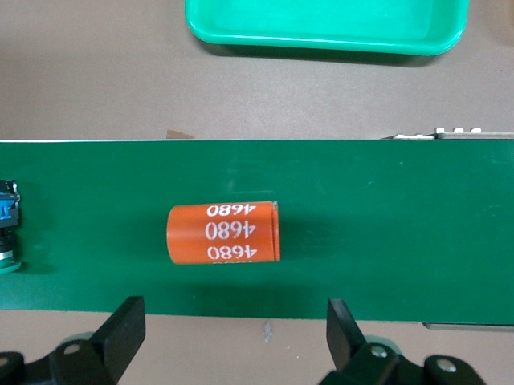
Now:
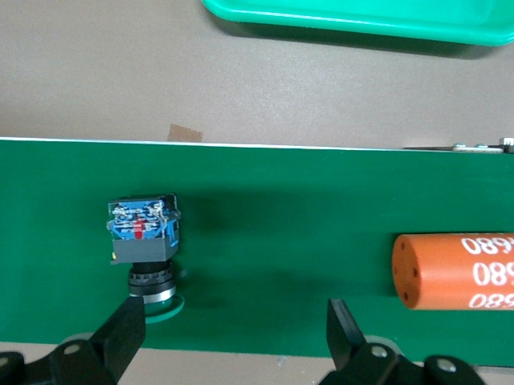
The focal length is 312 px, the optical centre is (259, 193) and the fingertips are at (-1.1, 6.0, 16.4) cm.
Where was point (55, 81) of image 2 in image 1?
[74, 98]
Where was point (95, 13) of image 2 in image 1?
[106, 42]
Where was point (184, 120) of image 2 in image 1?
[178, 126]
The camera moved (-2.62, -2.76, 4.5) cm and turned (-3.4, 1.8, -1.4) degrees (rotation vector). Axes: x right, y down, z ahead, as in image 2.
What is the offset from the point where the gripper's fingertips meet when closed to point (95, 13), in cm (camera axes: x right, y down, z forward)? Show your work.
Same point in image 1: (106, 42)
Lens distortion: small
With the camera's turn undone = (106, 42) rotated by (3.4, -1.8, 1.4) degrees = (93, 12)
Shift in x = 93 - 95 = -2 px, too small to triangulate
Depth ≈ 25.8 cm
Right of the camera ≈ -13.7 cm
Down from the camera ≈ -15.2 cm
Offset = (right, down, depth) - fingertips = (-13.7, -15.2, 25.8) - (-1.1, 6.0, 16.4) = (-12.6, -21.2, 9.4) cm
Between the fingers? no
